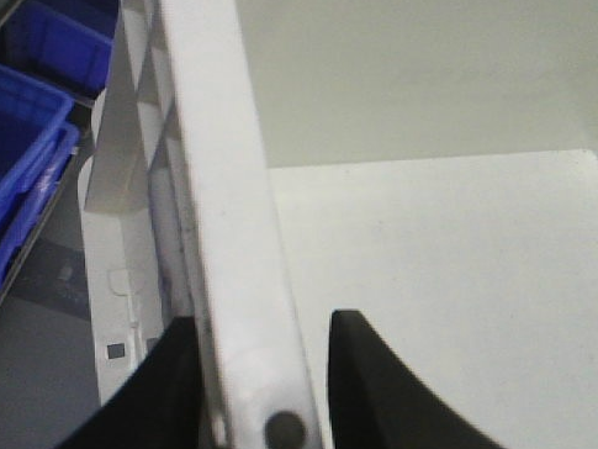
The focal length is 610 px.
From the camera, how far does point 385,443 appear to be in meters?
0.08

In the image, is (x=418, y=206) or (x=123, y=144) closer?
(x=123, y=144)

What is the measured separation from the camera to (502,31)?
0.959 feet

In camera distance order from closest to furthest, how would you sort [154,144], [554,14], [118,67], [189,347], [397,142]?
[189,347] < [154,144] < [118,67] < [554,14] < [397,142]

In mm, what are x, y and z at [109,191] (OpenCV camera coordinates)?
(-110, -19, 347)

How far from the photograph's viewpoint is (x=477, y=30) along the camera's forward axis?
28.6 cm

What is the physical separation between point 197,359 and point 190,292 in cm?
1.7

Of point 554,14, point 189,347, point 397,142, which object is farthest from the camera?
point 397,142

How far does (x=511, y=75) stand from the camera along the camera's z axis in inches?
13.36

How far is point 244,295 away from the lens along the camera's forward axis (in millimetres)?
102

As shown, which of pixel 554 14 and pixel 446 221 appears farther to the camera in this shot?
pixel 446 221

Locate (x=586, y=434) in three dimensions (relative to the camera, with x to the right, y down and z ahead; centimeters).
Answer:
(17.2, 12.6, 38.4)

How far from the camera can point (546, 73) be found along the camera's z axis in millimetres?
347

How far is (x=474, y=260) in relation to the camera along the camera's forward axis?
1.296 feet

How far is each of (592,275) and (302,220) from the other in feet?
0.68

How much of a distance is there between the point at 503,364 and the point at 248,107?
1.011 feet

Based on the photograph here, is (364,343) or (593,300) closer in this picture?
(364,343)

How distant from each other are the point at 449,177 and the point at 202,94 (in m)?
0.32

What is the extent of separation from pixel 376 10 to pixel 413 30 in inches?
0.98

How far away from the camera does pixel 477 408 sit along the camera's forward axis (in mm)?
355

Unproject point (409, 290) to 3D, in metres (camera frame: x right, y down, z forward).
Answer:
(0.065, 0.039, 0.368)

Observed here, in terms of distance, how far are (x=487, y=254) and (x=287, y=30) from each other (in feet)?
0.70

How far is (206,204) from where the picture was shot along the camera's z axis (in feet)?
0.36
